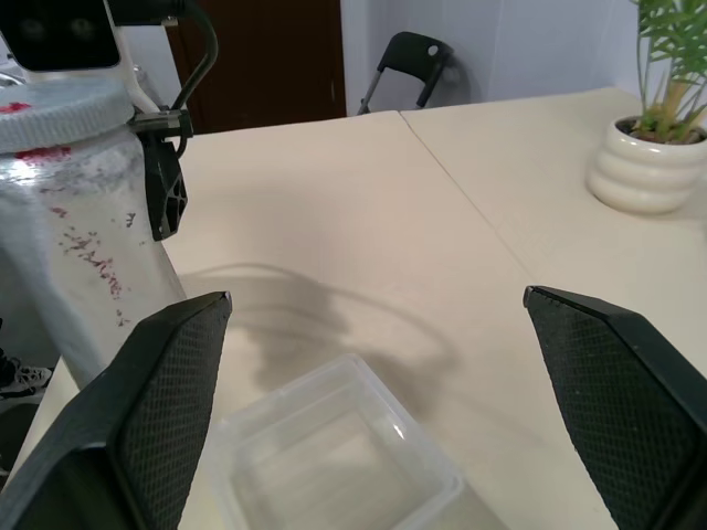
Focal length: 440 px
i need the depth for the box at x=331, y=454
25.8 cm
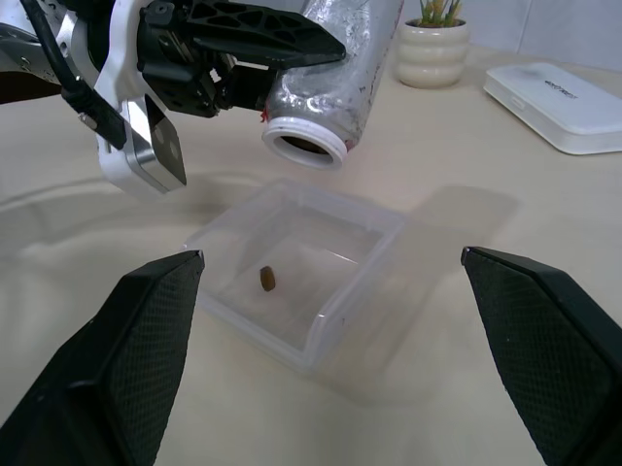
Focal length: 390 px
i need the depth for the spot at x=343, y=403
18.5 cm
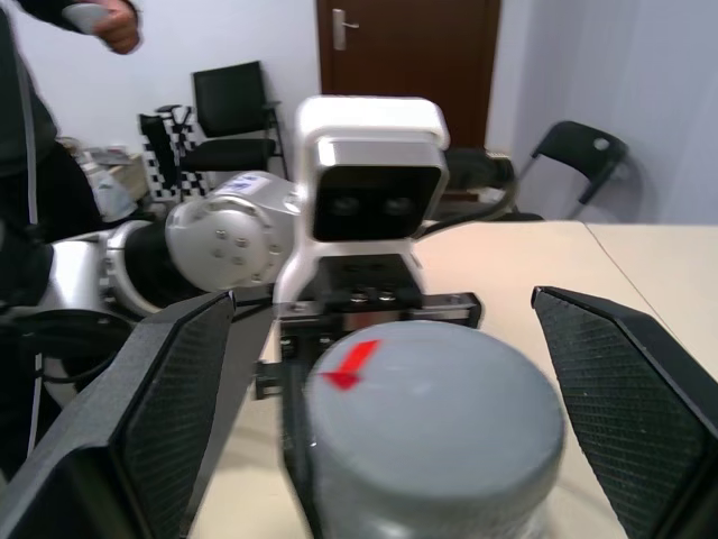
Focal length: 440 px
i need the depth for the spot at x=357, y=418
7.5 cm
